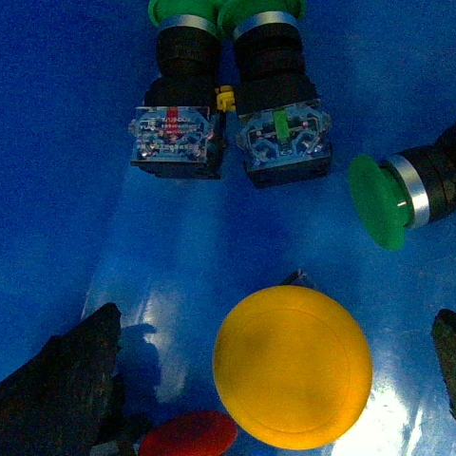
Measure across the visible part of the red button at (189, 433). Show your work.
True size ≈ 3.5 cm
Edge pixels: (148, 433), (237, 433)
Apparent size = 237 - 148 = 89 px
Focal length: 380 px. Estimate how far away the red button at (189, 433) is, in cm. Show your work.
Depth = focal length × true size / apparent size = 380 × 3.5 / 89 = 14.9 cm
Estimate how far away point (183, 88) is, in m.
0.152
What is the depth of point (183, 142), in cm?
15.1
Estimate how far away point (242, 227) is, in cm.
17.1
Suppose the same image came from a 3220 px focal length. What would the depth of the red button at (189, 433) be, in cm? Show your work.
Depth = focal length × true size / apparent size = 3220 × 3.5 / 89 = 126.6 cm
